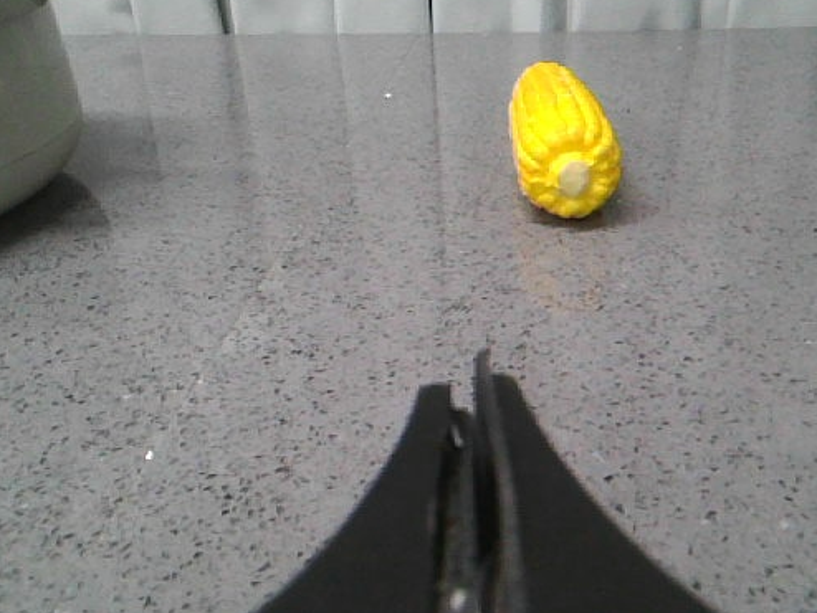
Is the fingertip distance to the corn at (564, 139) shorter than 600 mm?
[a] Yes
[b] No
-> a
